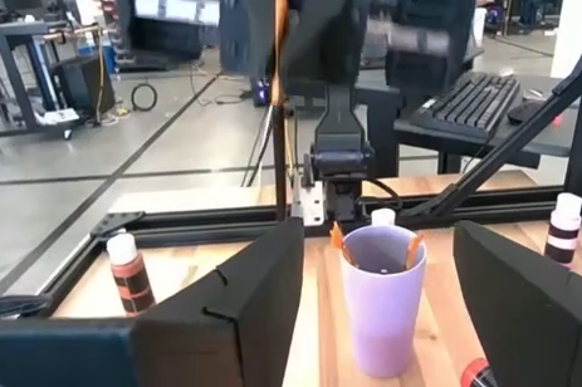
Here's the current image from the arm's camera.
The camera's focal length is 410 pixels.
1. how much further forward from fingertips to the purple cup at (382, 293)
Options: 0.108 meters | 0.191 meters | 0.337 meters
0.191 meters
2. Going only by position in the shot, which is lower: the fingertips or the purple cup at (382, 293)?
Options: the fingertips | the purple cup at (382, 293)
the purple cup at (382, 293)
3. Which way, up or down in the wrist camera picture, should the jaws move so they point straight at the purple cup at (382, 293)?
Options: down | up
down
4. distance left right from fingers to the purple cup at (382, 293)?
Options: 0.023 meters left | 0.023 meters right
0.023 meters right
